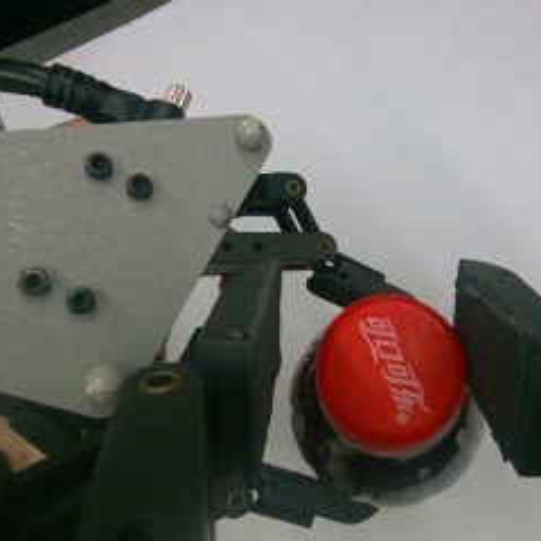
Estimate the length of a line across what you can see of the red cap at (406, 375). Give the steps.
Physical size ~ 2.8 cm
Opposite edges: (316, 375), (465, 375)
Size in the image = 465 - 316 = 149 px
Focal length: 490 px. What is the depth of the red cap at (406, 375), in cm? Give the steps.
Distance = focal length * physical size / size in the image = 490 * 2.8 / 149 = 9.2 cm
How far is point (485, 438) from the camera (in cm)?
28.0
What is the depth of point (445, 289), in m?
0.31
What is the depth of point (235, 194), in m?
0.10
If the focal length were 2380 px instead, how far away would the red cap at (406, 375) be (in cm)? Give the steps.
Distance = focal length * physical size / size in the image = 2380 * 2.8 / 149 = 44.7 cm
